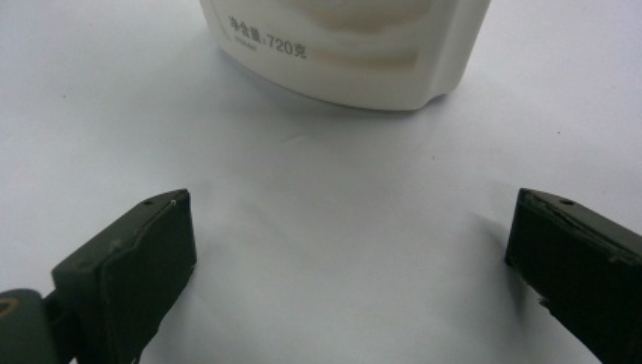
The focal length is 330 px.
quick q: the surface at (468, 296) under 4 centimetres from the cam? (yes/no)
no

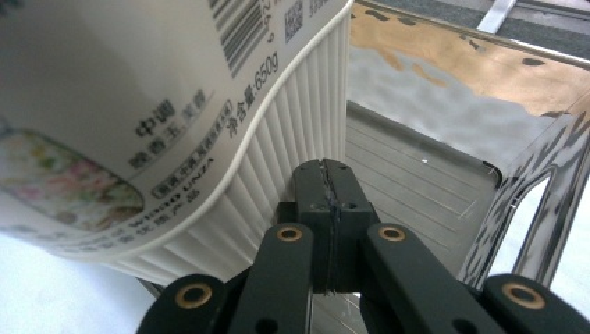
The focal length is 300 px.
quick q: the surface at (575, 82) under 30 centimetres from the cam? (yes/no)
yes

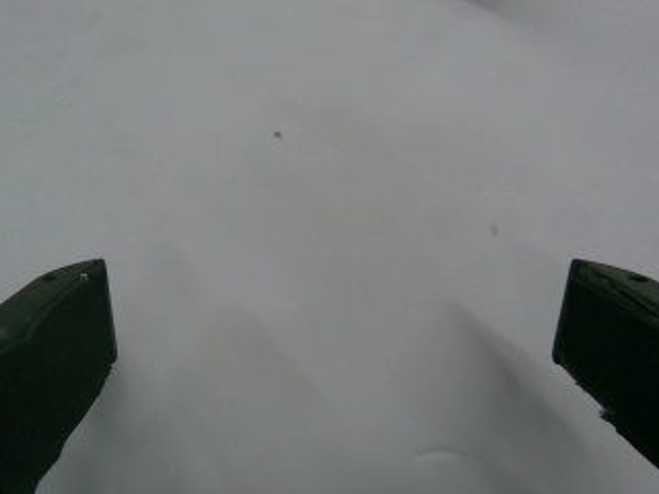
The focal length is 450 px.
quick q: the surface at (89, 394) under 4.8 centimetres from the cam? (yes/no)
no

